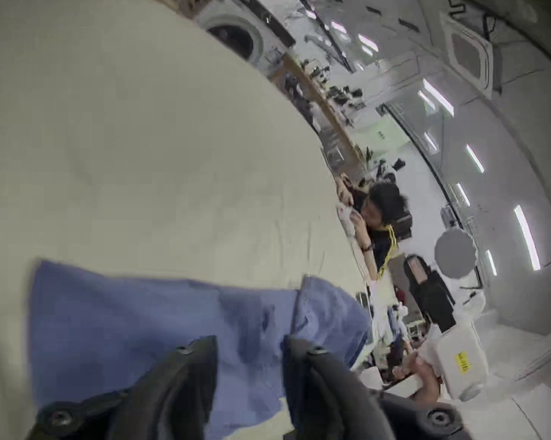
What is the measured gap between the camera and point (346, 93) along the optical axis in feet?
12.906

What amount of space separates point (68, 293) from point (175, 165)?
0.557 ft

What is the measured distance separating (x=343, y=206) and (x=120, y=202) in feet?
2.410

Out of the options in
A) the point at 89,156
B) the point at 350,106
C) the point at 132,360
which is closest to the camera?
the point at 132,360

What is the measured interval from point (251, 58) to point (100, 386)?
164.5cm

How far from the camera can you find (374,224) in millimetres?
1038

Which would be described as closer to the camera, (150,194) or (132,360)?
(132,360)

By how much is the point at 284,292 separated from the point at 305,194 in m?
0.314

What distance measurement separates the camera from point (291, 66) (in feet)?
4.266

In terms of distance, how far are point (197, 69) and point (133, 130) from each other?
0.294 metres

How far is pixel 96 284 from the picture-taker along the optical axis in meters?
0.105

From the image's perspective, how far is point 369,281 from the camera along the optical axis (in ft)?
2.553

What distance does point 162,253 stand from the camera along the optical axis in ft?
0.535

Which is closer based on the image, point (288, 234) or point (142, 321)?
point (142, 321)

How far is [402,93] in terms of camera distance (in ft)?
18.218

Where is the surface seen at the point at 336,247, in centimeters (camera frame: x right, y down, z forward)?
(17.5, 7.4, 58.7)

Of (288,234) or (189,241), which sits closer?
(189,241)

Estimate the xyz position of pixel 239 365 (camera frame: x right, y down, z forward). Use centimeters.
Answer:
(-3.2, 14.5, 17.7)

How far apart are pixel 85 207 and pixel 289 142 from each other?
0.611 metres

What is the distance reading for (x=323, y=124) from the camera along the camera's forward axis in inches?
178.00

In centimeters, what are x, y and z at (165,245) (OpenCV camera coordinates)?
(-9.6, 2.1, 16.9)

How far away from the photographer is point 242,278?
23.5cm

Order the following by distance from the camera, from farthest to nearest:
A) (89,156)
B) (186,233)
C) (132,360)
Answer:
(186,233) > (89,156) > (132,360)
